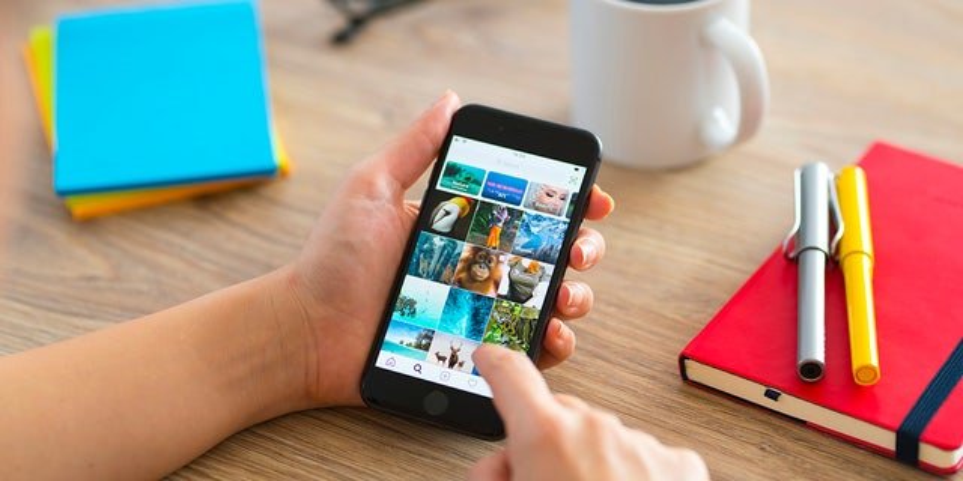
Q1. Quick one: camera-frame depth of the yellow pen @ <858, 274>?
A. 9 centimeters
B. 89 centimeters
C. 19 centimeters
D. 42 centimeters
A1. B

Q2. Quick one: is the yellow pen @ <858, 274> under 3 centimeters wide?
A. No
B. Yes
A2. B

